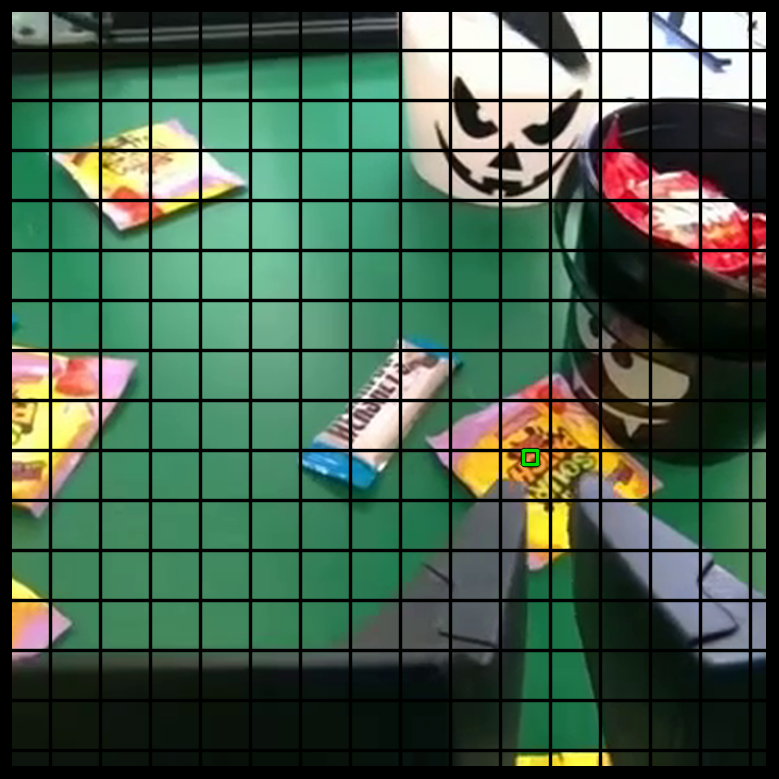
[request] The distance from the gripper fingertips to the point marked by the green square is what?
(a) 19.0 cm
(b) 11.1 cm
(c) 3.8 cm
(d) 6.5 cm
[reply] (a)
